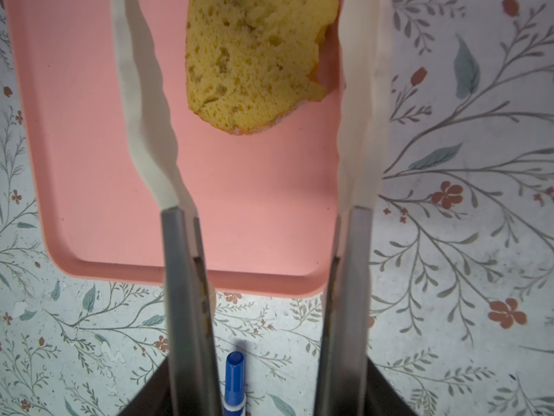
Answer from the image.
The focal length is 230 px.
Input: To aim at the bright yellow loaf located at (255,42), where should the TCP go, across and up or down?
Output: Translate 0.2 inches to the left and 4.1 inches up.
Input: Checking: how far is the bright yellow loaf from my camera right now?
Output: Estimated at 5.3 inches.
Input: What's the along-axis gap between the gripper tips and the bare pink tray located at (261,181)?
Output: The bare pink tray is 3.7 inches ahead.
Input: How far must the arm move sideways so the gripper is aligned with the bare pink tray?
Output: Something like 0.1 inches to the left.
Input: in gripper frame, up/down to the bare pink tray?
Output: Shift 1.0 inches up to line up.
